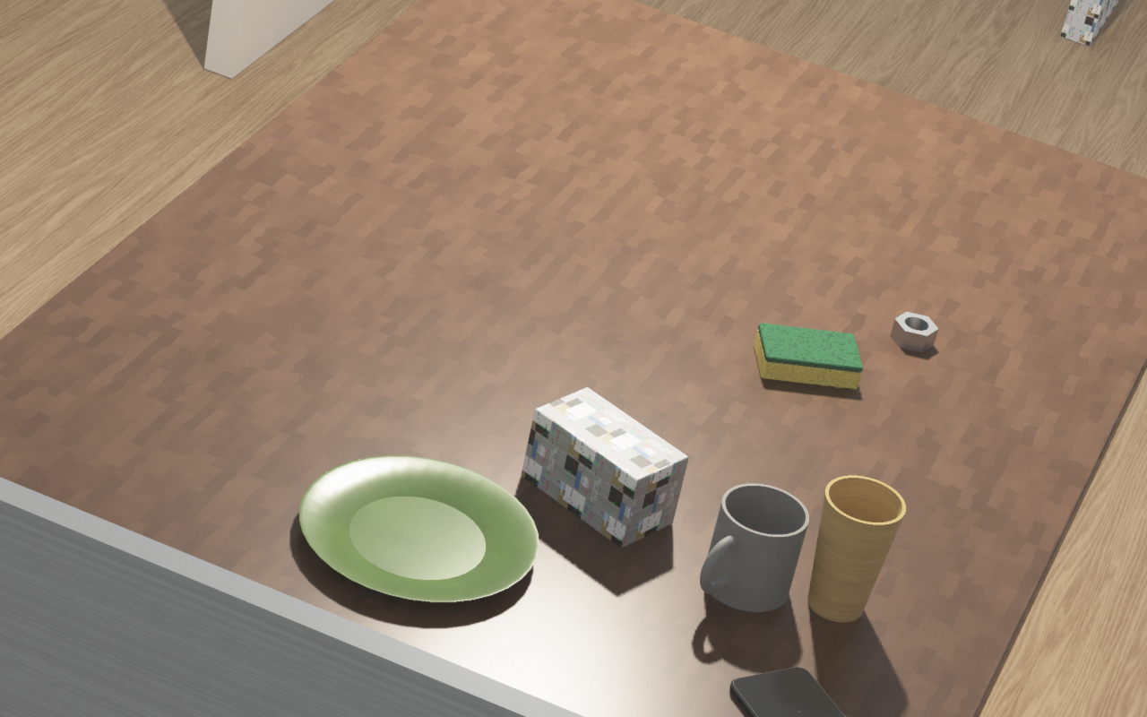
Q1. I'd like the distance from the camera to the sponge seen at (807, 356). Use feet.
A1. 9.1 feet

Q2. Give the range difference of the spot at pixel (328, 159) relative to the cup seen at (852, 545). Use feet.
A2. 1.8 feet

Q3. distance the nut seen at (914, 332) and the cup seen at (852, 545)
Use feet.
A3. 1.6 feet

